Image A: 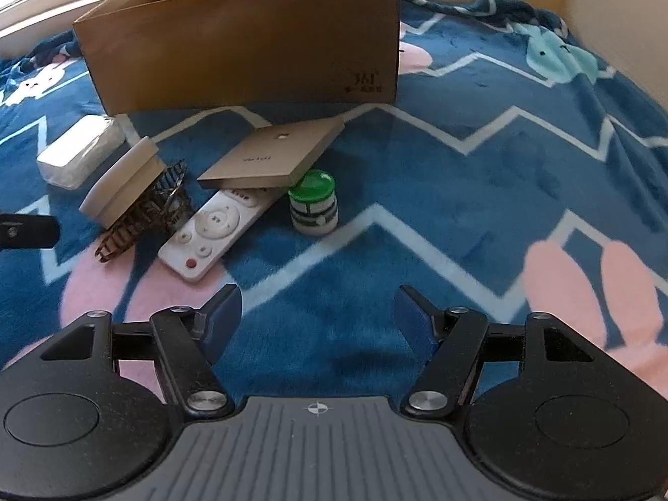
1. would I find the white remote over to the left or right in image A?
Left.
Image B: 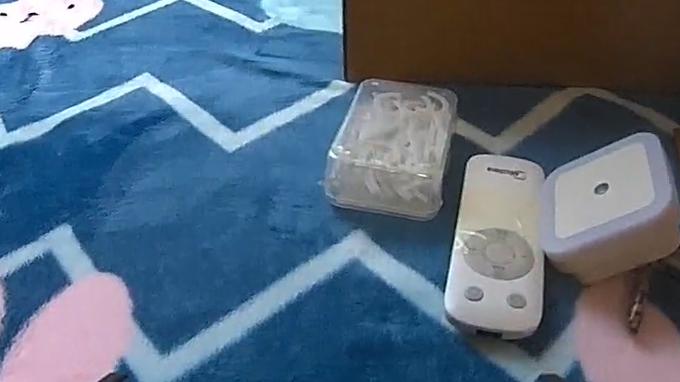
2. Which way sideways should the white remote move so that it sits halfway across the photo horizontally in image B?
Left.
